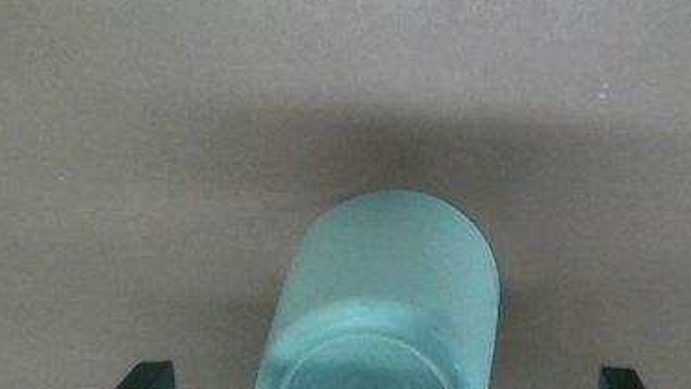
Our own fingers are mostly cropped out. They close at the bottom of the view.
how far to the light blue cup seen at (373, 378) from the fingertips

I estimate 0.2 in.

